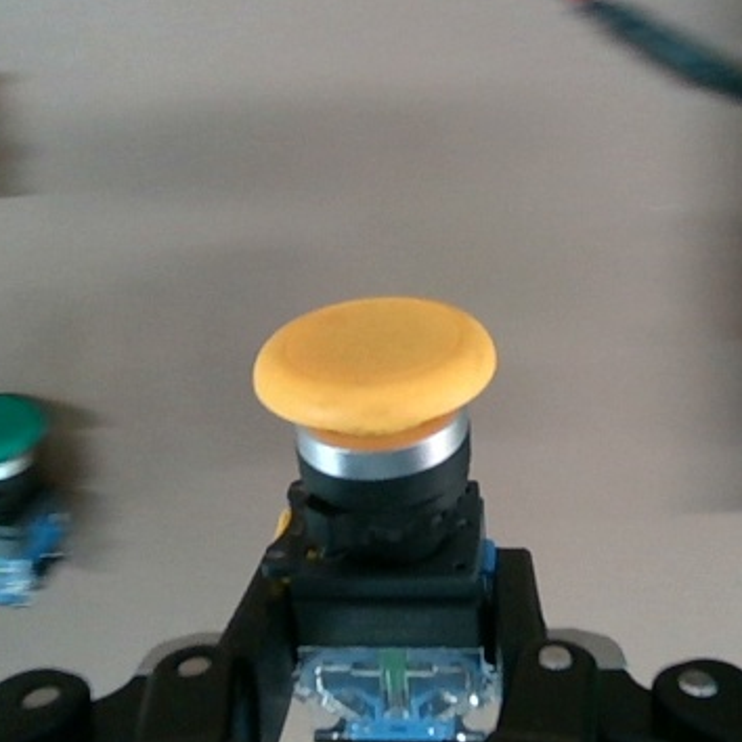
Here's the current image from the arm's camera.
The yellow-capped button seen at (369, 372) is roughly 3.8 centimeters across.
